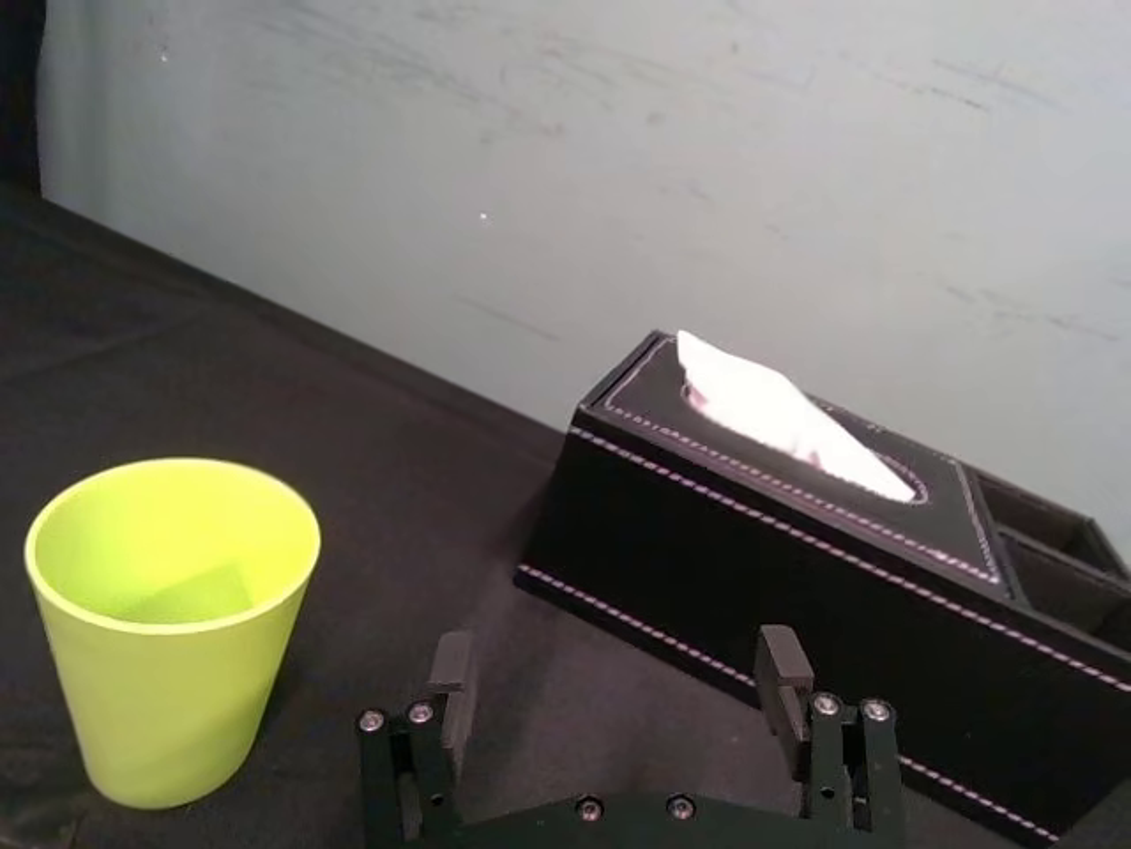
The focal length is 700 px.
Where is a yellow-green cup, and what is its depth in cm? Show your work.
Location: (170, 566)
Endpoints: (147, 462), (237, 768)
Span in the image = sqrt((237 - 147)^2 + (768 - 462)^2) = 319 px
Real span ≈ 9.2 cm
Depth = focal length * real span / span in the image = 700 * 9.2 / 319 = 20.2 cm
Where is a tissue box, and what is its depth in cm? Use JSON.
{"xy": [972, 605], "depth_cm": 24.4}
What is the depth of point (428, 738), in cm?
14.7
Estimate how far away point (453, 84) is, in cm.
64.7
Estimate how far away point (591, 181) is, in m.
0.64
